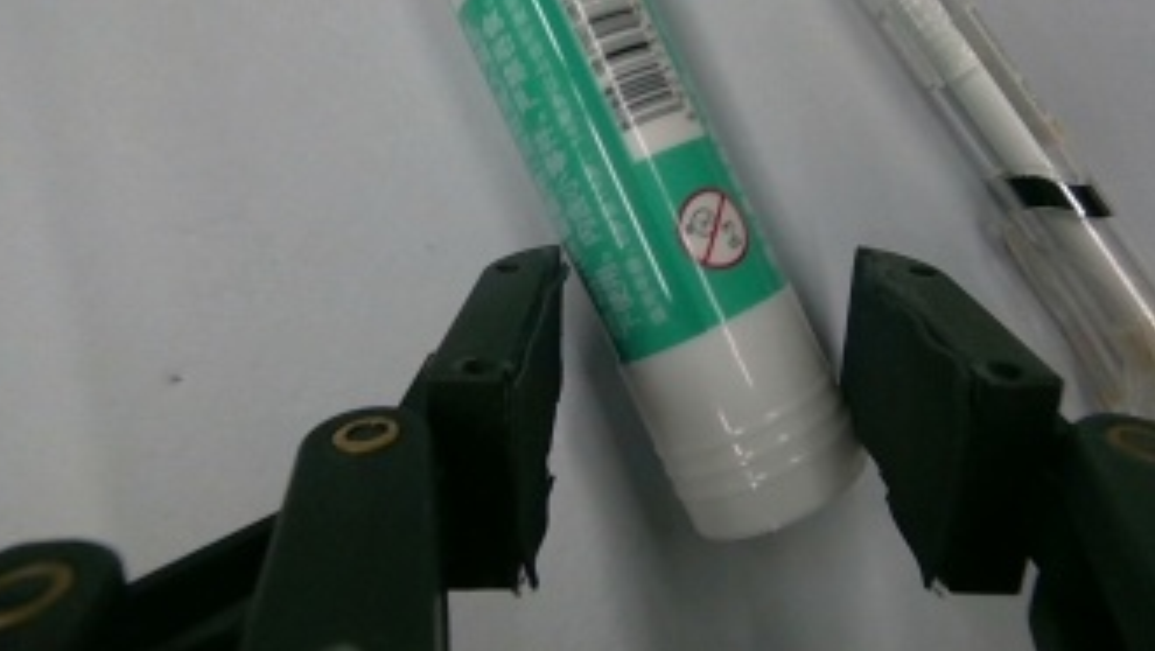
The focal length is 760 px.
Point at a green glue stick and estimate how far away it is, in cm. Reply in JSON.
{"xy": [631, 159], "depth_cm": 9.1}
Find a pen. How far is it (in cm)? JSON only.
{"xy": [1009, 159], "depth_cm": 10.6}
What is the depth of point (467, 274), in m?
0.111
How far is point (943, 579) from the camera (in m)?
0.070
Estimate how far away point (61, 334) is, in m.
0.112
